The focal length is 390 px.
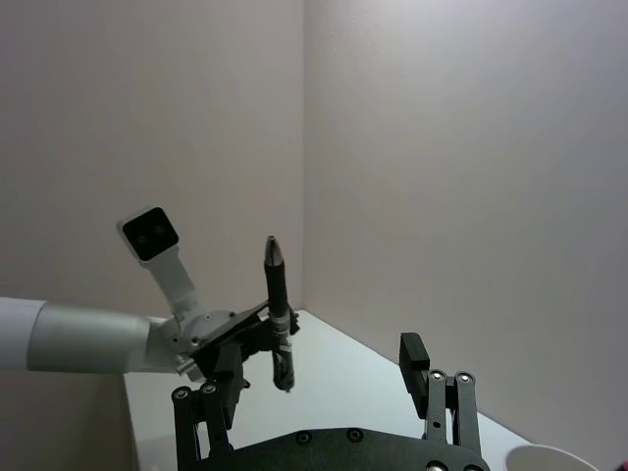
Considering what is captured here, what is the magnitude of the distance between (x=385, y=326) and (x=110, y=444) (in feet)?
2.159

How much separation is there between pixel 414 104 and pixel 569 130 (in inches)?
10.56

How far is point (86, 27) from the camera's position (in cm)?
73.4

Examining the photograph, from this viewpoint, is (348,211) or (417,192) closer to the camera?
(417,192)

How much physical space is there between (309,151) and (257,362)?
21.06 inches

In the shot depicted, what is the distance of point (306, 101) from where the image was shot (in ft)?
3.248

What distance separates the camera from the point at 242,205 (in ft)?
3.180

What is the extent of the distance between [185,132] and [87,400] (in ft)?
2.005

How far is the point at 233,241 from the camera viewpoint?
97.5 cm

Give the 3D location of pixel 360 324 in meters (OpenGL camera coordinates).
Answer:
(0.111, -0.203, -0.889)

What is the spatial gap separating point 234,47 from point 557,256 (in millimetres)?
776

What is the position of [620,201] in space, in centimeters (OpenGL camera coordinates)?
(35.5, 3.9, -44.0)

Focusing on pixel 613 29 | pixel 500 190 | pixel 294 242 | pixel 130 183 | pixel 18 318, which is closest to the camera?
pixel 18 318

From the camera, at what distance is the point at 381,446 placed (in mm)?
108

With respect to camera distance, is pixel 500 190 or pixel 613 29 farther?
pixel 500 190

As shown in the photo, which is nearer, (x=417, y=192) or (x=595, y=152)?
(x=595, y=152)

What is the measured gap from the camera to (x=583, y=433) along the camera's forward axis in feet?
1.627

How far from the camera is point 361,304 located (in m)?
0.879

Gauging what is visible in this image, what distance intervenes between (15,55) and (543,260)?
3.061ft

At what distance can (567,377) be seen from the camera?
507 mm

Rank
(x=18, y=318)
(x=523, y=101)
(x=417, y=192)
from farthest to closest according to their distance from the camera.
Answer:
(x=417, y=192) → (x=523, y=101) → (x=18, y=318)

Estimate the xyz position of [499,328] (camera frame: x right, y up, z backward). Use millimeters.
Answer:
(286, -141, -585)

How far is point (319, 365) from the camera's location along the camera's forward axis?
791 mm
